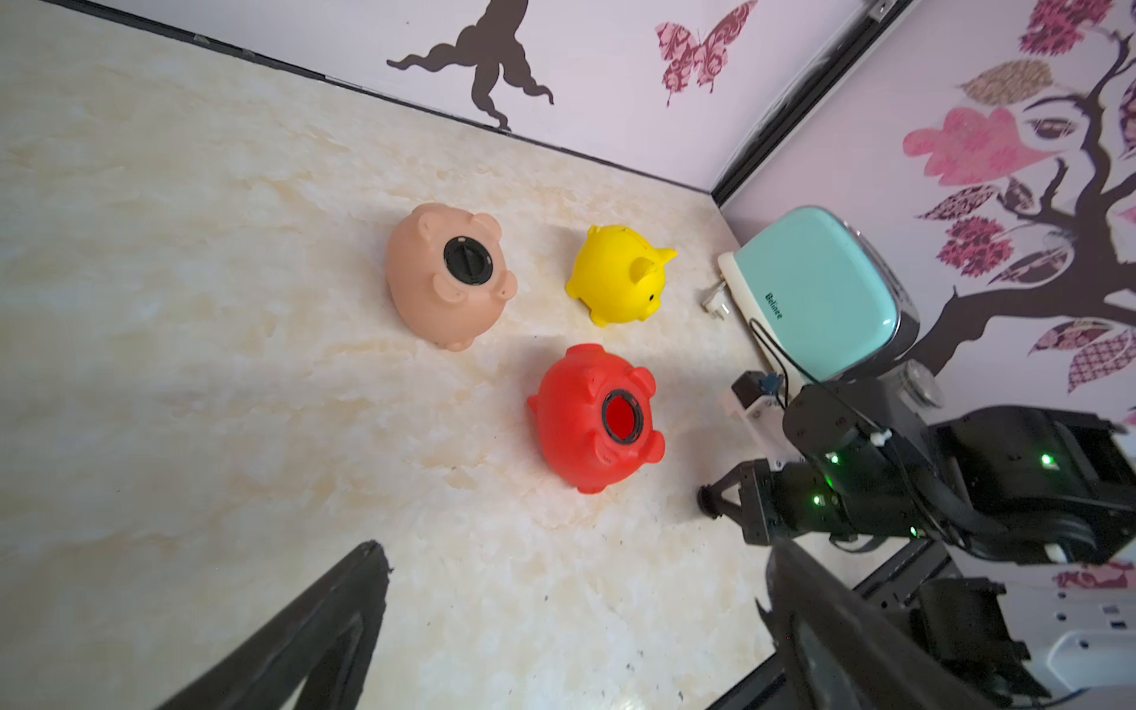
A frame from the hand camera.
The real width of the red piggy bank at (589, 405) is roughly 10.0 cm.
